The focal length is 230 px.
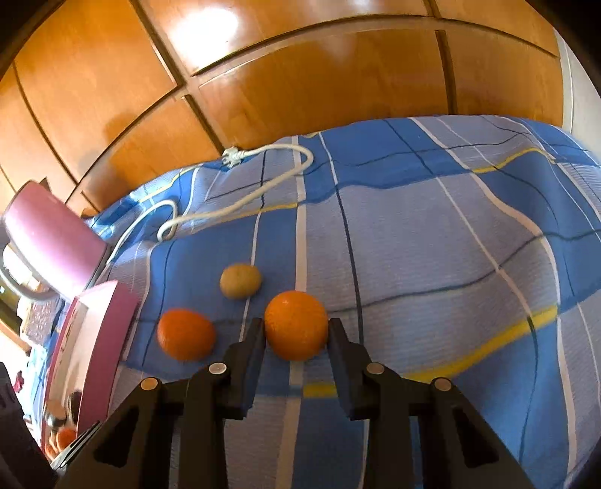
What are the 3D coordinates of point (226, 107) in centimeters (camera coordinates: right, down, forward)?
(-10.4, -23.2, 28.0)

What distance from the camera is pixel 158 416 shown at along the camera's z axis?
2.07 inches

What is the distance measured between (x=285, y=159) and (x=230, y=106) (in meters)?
0.143

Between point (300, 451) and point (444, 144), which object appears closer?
point (300, 451)

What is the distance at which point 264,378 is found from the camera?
122 mm

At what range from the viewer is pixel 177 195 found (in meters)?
0.334

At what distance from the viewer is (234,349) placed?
3.62 inches

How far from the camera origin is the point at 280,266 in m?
0.171

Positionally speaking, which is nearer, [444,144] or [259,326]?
[259,326]

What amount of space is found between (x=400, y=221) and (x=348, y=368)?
118mm

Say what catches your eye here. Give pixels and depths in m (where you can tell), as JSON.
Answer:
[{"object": "yellowish fruit", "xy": [240, 280], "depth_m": 0.155}, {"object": "wooden wardrobe", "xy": [263, 75], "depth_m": 0.243}, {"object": "white cord", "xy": [240, 203]}]

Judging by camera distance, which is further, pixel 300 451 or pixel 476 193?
pixel 476 193

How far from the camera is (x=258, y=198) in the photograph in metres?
0.231

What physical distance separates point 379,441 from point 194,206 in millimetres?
314

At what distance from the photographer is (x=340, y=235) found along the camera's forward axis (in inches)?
6.56

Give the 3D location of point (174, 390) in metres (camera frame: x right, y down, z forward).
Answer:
(-0.044, 0.046, 0.066)

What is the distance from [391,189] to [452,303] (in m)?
0.111

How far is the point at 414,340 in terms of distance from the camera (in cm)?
10.5
